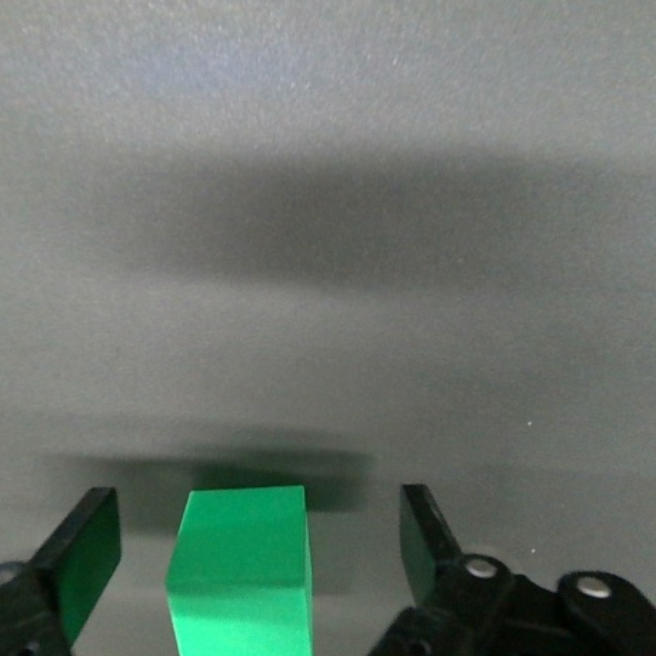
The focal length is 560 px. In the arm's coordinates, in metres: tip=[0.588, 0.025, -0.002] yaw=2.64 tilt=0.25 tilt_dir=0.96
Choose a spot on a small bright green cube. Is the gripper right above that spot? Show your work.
Small bright green cube: at (239, 572)
Where the gripper would land: (261, 528)
Gap right in the image ≈ -0.002 m
Gap up in the image ≈ 0.012 m, after correcting for the viewing angle (in raw pixels, the point is below the landing spot)
Image right, in the arm's axes = (cos(yaw), sin(yaw)) = (cos(2.64), sin(2.64)) = (-0.877, 0.481)
Image up, in the arm's axes = (-sin(yaw), cos(yaw)) = (-0.481, -0.877)
Move = gap right × image right + gap up × image up = -0.002 × (-0.877, 0.481) + 0.012 × (-0.481, -0.877) = (-0.004, -0.011) m
New position = tip + move = (0.588, 0.025) + (-0.004, -0.011) = (0.584, 0.014) m
Distance to move = √((-0.004)² + (-0.011)²) = 0.012 m
Lined up (within 0.02 m)? 0.012 < 0.02, so yes
